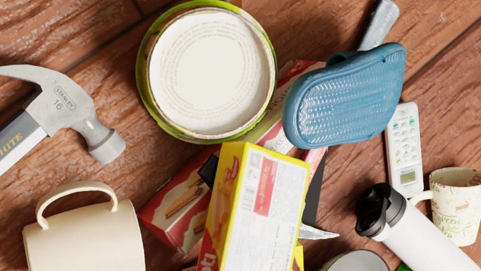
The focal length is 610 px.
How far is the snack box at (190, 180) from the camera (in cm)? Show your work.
Edges: (150, 232), (325, 62)
Actual size parallel to the image plane ≈ 26.9 cm
Apparent size = √((325 − 150)² + (232 − 62)²) = 244 px
Distance from the camera = focal length × actual size / apparent size = 610 × 26.9 / 244 = 67.2 cm
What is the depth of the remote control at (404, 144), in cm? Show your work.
Edges: (401, 102), (407, 198)
Actual size parallel to the image plane ≈ 13.1 cm
Apparent size = √((407 − 401)² + (198 − 102)²) = 96 px
Distance from the camera = focal length × actual size / apparent size = 610 × 13.1 / 96 = 83.2 cm
